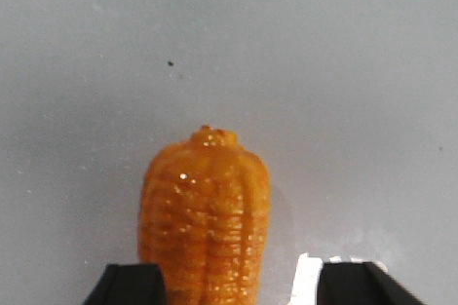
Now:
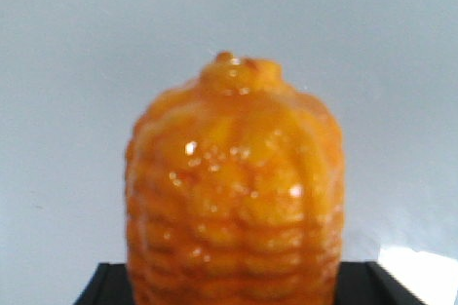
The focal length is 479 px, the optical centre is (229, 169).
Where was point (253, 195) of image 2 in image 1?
moved
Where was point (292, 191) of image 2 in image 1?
moved
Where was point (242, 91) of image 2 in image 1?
moved
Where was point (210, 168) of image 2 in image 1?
moved
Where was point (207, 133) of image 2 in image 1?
moved
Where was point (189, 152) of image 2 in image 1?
moved
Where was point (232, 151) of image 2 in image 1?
moved
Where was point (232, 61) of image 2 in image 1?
moved
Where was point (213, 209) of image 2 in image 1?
moved
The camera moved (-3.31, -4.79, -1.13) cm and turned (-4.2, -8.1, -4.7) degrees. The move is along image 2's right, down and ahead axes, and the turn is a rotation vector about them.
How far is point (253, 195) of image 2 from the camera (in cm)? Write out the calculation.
In image 1: it moved, so can't triangulate
Depth by eye ≈ 7.6 cm
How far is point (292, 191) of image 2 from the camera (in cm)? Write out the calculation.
In image 1: it moved, so can't triangulate
Depth by eye ≈ 7.8 cm
